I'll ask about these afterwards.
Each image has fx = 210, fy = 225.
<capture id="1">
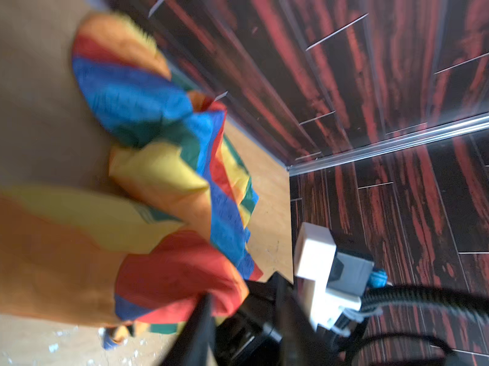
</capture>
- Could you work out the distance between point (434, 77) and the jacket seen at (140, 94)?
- Around 63.5 cm, point to point.
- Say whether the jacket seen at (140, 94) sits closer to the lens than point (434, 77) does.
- Yes.
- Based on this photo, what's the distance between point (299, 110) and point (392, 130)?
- Around 34.9 cm.
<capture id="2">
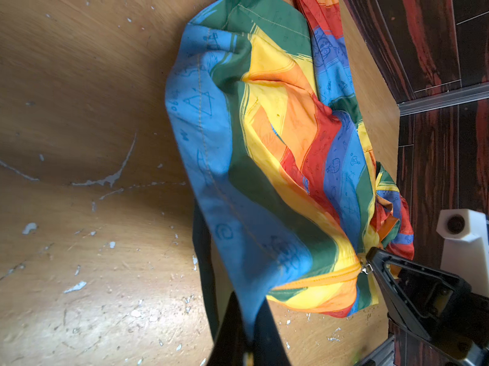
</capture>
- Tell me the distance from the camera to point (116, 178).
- About 15.5 cm from the camera.
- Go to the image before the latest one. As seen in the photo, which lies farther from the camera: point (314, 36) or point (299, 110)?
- Point (299, 110), by depth.
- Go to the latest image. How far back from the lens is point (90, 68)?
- 14.7 cm or so.
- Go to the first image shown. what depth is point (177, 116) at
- The camera is 31.9 cm from point (177, 116).
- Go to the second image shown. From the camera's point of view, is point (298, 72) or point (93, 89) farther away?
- Point (298, 72) is further away.
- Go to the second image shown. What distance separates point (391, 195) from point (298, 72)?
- Just about 40.3 cm.
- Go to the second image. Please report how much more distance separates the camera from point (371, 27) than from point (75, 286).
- Around 36.6 cm deeper.
